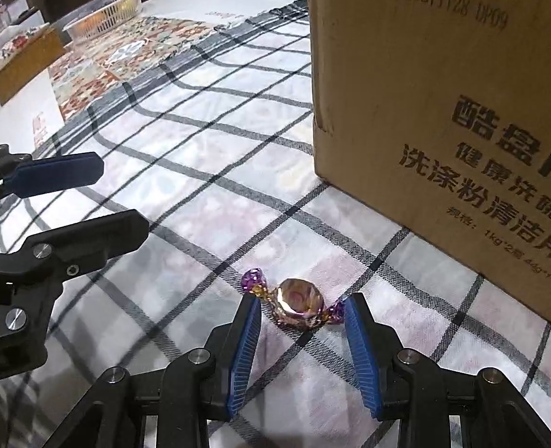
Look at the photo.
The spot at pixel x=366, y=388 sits 7.4 cm from the camera.
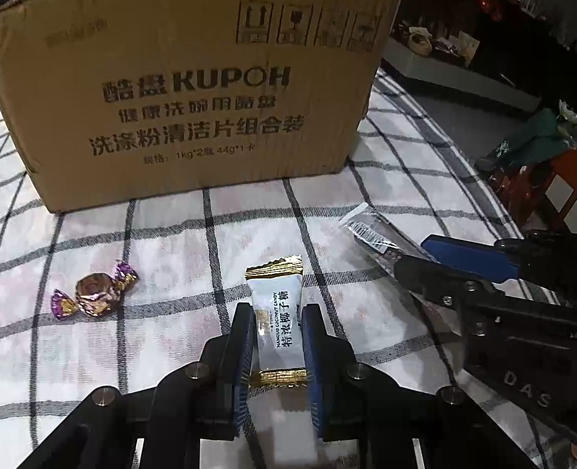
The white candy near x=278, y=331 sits 11.9 cm from the camera.
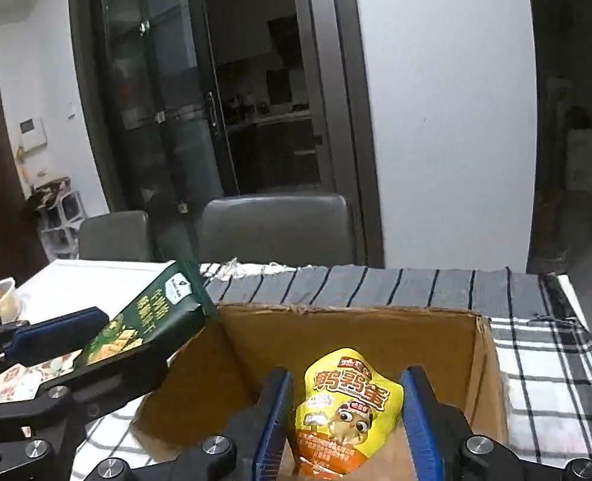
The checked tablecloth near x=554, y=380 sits 31.3 cm from the camera.
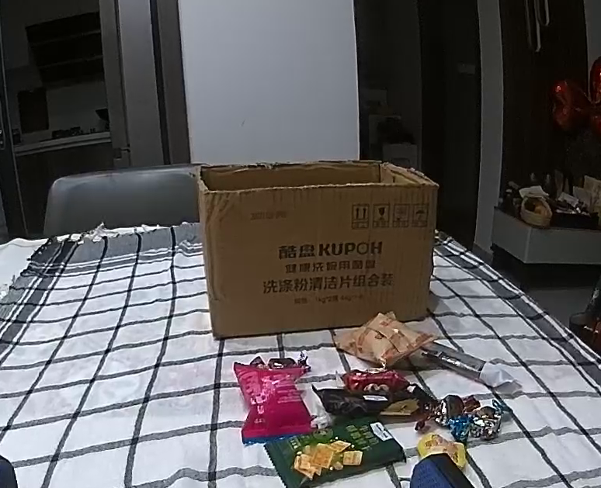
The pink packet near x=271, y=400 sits 33.0 cm from the camera.
